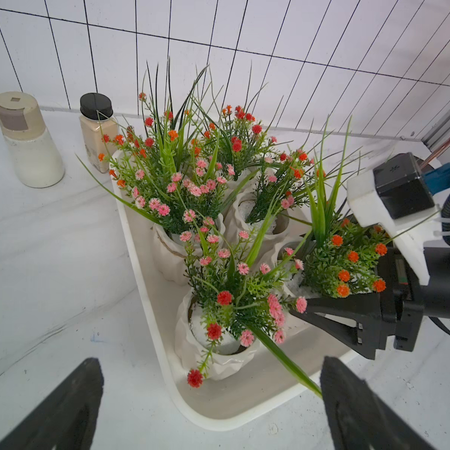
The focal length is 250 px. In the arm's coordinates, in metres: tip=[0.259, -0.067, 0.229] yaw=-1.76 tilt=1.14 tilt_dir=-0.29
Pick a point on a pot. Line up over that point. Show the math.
Pot: pixel (225, 364)
Spot straight below the gripper: (160, 409)
Offset right in the image ≈ 0.048 m
Offset up in the image ≈ 0.029 m
Image right, in the arm's axes = (cos(yaw), sin(yaw)) = (cos(-1.76), sin(-1.76)) = (-0.188, -0.982)
Image up, in the arm's axes = (-sin(yaw), cos(yaw)) = (0.982, -0.188)
Move = offset right × image right + offset up × image up = 0.048 × (-0.188, -0.982) + 0.029 × (0.982, -0.188) = (0.019, -0.053) m
Goal = tip + move = (0.259, -0.067) + (0.019, -0.053) = (0.278, -0.120) m
Distance to move = √(0.019² + (-0.053)²) = 0.056 m
Lined up before the move (within 0.02 m)? 0.056 ≥ 0.02, so no
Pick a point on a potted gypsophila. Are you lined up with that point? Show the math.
Potted gypsophila: pixel (232, 311)
Spot straight below the gripper: (160, 409)
Offset right in the image ≈ 0.033 m
Offset up in the image ≈ 0.046 m
Image right, in the arm's axes = (cos(yaw), sin(yaw)) = (cos(-1.76), sin(-1.76)) = (-0.188, -0.982)
Image up, in the arm's axes = (-sin(yaw), cos(yaw)) = (0.982, -0.188)
Move = offset right × image right + offset up × image up = 0.033 × (-0.188, -0.982) + 0.046 × (0.982, -0.188) = (0.039, -0.041) m
Goal = tip + move = (0.259, -0.067) + (0.039, -0.041) = (0.298, -0.108) m
Distance to move = √(0.039² + (-0.041)²) = 0.057 m
Lined up (within 0.02 m)? 0.057 ≥ 0.02, so no
